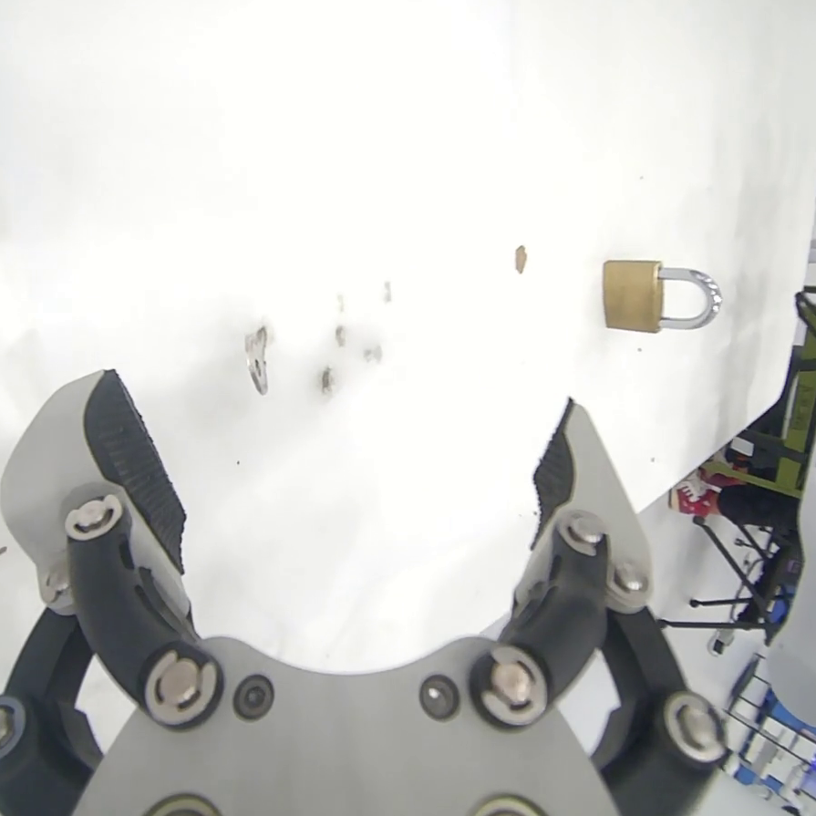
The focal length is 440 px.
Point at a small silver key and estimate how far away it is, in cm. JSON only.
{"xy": [257, 356], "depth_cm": 16.3}
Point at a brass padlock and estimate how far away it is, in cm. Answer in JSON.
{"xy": [652, 296], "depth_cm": 25.8}
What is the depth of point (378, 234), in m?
0.181
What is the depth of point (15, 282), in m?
0.120
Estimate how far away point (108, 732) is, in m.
0.164
